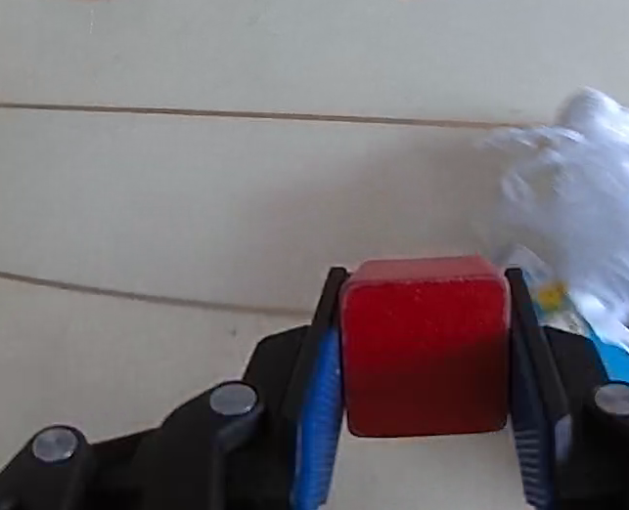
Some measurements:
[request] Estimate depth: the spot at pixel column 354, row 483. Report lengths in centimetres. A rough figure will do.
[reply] 26
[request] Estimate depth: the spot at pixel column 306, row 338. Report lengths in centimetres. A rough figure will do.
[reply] 10
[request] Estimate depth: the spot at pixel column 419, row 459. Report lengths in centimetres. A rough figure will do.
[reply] 26
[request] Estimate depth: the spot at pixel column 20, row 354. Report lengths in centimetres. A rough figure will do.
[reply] 29
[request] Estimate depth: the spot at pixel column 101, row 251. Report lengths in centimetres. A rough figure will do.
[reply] 30
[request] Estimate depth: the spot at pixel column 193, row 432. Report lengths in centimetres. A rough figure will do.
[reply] 8
